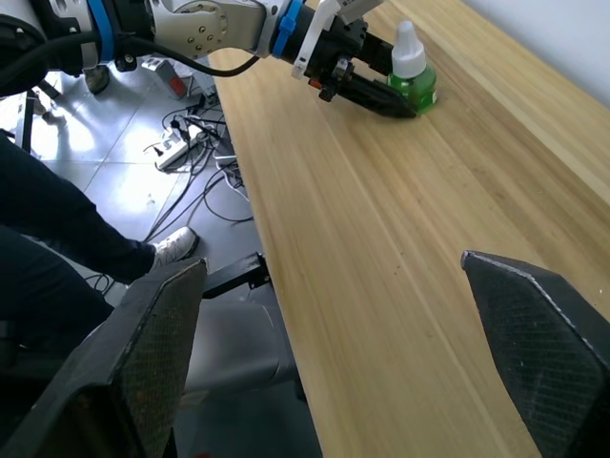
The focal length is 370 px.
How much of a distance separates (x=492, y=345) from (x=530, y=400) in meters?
0.017

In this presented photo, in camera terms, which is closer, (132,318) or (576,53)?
(132,318)

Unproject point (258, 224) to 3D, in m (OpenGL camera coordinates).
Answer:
(-0.042, 0.002, -0.332)

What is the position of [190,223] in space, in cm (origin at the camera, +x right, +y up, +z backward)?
(-37.5, 1.2, -120.4)

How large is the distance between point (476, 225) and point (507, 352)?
0.202 m

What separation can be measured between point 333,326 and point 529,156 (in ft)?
0.643

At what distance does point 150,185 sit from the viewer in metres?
1.359

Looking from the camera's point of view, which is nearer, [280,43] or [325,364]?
[325,364]

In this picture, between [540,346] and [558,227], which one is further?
[558,227]

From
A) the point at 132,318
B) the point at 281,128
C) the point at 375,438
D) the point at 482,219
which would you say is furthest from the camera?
the point at 281,128

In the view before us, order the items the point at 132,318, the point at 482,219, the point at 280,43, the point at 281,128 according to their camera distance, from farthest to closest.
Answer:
the point at 281,128, the point at 280,43, the point at 482,219, the point at 132,318

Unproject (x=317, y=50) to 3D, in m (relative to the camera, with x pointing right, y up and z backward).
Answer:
(0.010, 0.149, -0.312)

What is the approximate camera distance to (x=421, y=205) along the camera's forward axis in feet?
0.948

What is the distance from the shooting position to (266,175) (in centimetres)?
36.0

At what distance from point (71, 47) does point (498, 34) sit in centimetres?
36.8

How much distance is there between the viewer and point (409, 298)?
256mm

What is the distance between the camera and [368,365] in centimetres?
24.3

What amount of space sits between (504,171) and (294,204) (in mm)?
169

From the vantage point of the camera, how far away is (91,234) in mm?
909

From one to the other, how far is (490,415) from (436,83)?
28.2 cm

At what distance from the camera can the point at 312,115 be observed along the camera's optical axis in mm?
381

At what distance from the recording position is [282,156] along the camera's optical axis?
0.365 metres

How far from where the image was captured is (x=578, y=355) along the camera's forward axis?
0.061 meters
